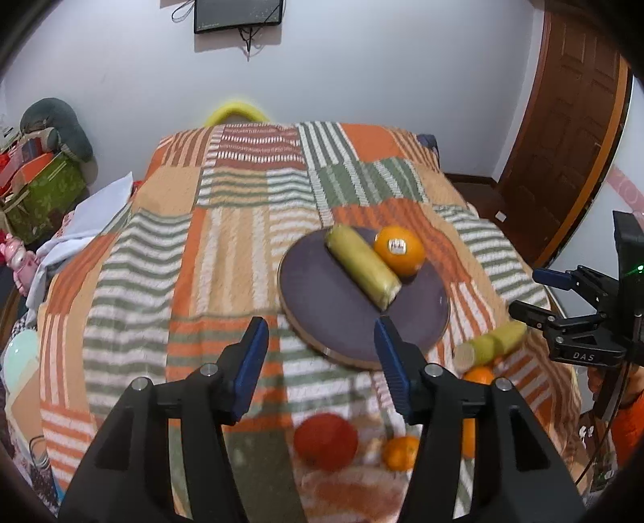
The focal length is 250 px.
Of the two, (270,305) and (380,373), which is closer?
(380,373)

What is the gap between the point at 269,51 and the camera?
0.84 m

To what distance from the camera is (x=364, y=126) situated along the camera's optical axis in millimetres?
544

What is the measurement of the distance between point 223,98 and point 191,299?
1166mm

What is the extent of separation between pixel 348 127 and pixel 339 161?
14.9cm

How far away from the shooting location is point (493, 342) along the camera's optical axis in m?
0.21

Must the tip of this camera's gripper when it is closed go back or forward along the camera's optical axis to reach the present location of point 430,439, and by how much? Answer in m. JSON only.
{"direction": "back", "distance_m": 0.084}

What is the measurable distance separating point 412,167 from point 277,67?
0.96 m

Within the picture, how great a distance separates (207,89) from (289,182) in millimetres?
986

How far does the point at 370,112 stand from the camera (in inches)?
47.68

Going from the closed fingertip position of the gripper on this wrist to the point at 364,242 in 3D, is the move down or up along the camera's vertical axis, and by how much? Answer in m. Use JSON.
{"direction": "up", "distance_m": 0.054}

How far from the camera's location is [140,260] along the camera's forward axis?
9.66 inches

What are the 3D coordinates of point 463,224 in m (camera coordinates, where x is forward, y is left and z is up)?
(0.380, -0.245, 0.061)

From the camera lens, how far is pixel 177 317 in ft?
0.71

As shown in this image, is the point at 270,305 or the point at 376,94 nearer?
the point at 270,305

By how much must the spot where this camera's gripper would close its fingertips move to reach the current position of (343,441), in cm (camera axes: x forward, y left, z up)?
(0.7, -1.4, -9.1)

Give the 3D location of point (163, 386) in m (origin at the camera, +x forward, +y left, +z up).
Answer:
(0.065, 0.056, -0.045)

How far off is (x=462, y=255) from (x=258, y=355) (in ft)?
1.10

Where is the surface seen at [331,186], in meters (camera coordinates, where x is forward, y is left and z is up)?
(0.419, -0.015, 0.127)

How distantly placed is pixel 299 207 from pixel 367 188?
135mm

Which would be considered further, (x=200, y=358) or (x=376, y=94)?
(x=376, y=94)

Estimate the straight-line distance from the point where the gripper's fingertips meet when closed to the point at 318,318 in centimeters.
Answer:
10.5

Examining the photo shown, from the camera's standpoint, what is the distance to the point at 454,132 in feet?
4.61

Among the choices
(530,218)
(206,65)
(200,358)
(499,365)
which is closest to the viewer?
(200,358)

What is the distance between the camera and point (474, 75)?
1063 millimetres

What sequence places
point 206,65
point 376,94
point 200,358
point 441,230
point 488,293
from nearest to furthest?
1. point 200,358
2. point 488,293
3. point 441,230
4. point 206,65
5. point 376,94

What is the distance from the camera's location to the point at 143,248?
25.8 cm
